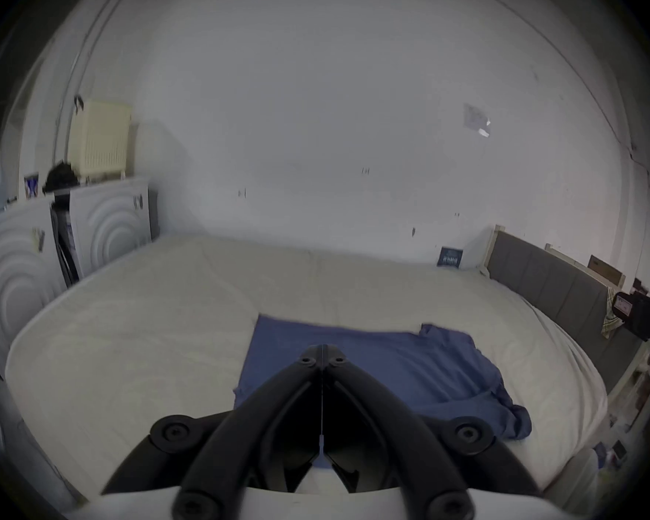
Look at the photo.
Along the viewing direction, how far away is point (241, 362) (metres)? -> The camera is 0.386 metres from point (241, 362).
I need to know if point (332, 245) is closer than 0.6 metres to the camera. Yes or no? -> no
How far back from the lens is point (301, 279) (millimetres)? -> Roughly 785 millimetres.
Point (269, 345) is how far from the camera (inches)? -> It's roughly 17.5 inches from the lens.
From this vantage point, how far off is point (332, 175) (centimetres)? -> The depth is 103.2 centimetres.
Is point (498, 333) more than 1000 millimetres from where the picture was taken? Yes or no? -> no
